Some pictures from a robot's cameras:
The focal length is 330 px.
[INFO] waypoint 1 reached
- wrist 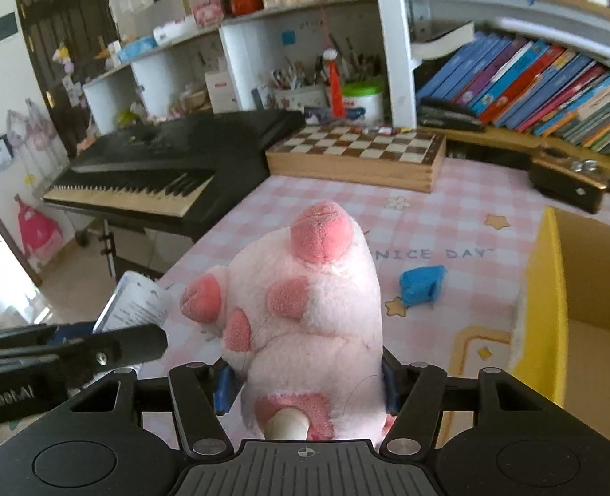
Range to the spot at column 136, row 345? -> It's 13.5 cm away.
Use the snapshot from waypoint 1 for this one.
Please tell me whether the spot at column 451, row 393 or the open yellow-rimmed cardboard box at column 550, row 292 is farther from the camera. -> The open yellow-rimmed cardboard box at column 550, row 292 is the farther one.
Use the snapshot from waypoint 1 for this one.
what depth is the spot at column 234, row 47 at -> Maybe 68.6 cm.
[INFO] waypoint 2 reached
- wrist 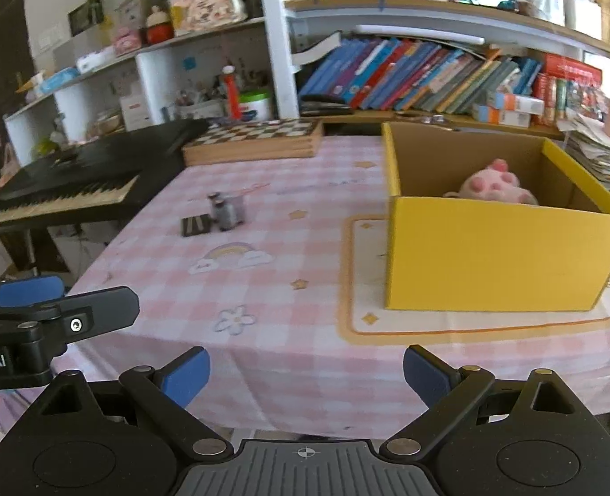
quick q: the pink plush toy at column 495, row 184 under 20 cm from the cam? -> No
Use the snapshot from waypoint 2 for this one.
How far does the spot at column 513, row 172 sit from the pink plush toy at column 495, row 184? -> Looks like 7.3 cm.
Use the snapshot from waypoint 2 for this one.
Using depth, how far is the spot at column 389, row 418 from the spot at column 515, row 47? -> They're about 92.0 cm apart.
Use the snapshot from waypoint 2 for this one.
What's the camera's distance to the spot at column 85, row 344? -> Depth: 35.0 cm.
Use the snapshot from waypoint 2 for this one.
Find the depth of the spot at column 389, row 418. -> Approximately 31.2 cm.
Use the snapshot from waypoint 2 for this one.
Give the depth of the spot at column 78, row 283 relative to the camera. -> I'd estimate 38.7 cm.
